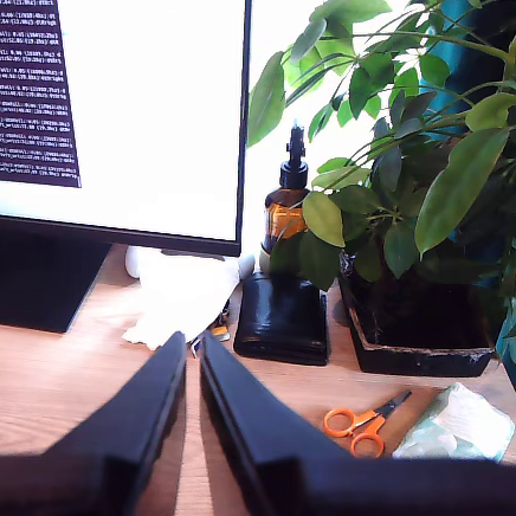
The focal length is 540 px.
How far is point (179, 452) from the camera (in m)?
0.11
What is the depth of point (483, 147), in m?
0.25
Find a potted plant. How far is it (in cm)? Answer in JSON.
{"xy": [432, 223], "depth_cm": 26.4}
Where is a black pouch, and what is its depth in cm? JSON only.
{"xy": [283, 311], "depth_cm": 56.6}
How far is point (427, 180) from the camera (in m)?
0.41
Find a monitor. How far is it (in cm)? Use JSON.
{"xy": [53, 92], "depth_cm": 46.3}
